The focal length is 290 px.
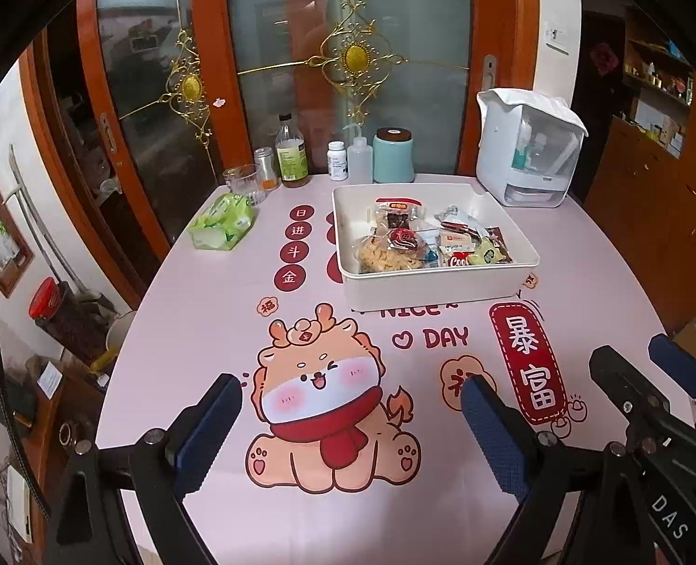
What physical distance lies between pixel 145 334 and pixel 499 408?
0.512 m

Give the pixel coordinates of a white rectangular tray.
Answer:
[443,288]

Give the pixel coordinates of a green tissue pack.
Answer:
(222, 220)

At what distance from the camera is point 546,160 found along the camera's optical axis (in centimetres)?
52.2

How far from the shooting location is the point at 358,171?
25.34 inches

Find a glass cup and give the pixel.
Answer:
[244, 181]

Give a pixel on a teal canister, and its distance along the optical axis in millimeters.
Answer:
(393, 155), 613 millimeters

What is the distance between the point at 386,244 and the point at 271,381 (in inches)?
9.75

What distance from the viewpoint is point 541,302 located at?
41.3cm

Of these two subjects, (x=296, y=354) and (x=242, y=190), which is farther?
(x=242, y=190)

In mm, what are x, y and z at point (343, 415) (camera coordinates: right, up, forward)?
(-5, -155, 311)

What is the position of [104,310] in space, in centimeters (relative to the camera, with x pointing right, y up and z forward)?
(-122.3, -11.5, 104.6)

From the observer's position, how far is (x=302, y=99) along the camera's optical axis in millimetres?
610

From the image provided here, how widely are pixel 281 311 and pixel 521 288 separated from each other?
15.97 inches

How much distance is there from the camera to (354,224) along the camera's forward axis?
55.8 cm

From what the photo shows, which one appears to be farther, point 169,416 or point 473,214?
point 473,214

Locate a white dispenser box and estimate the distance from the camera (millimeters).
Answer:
[527, 146], 521 millimeters

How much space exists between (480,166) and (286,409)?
0.701m

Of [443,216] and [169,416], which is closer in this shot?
[169,416]

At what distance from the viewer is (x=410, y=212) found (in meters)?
0.491

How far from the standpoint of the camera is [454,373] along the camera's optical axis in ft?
1.117

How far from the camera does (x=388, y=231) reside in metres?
0.425
